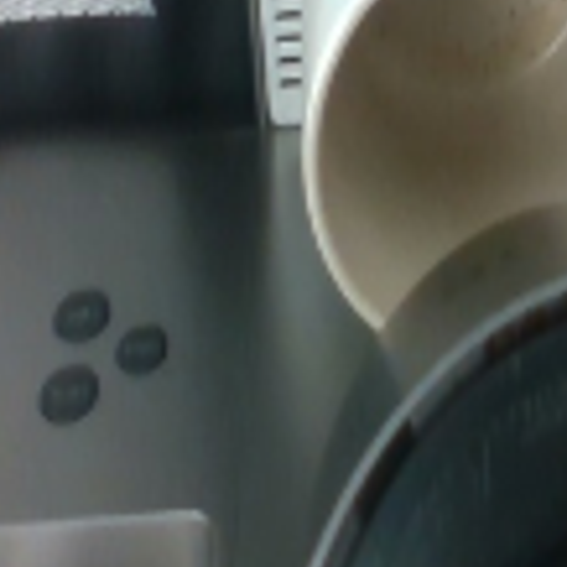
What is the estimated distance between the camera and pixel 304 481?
33.6cm

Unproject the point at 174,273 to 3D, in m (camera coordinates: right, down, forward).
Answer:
(-0.033, -0.002, 0.387)

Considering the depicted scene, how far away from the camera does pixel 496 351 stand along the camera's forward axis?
159 millimetres

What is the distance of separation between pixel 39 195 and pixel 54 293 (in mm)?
36

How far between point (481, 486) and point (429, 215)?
0.208m

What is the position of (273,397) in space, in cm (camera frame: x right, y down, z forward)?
(-0.3, 2.1, 35.4)

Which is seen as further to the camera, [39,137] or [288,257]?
[39,137]

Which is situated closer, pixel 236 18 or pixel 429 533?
pixel 429 533

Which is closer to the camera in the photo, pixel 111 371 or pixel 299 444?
pixel 299 444

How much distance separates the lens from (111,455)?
0.350m

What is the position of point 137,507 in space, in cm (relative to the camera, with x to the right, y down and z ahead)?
(-3.8, 3.9, 33.9)

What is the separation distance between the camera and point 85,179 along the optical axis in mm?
418

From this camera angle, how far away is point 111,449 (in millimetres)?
351

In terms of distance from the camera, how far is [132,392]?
0.361m

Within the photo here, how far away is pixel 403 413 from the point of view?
0.159 metres

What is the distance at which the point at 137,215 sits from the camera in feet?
1.326

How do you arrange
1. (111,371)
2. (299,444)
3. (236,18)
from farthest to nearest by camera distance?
(236,18) > (111,371) > (299,444)

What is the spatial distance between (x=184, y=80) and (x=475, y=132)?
0.345 ft

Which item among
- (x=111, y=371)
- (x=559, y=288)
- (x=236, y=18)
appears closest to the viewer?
(x=559, y=288)

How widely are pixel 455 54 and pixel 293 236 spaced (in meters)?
0.063

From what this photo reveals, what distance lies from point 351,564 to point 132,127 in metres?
0.281

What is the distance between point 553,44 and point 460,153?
0.122ft

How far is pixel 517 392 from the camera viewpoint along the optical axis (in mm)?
159
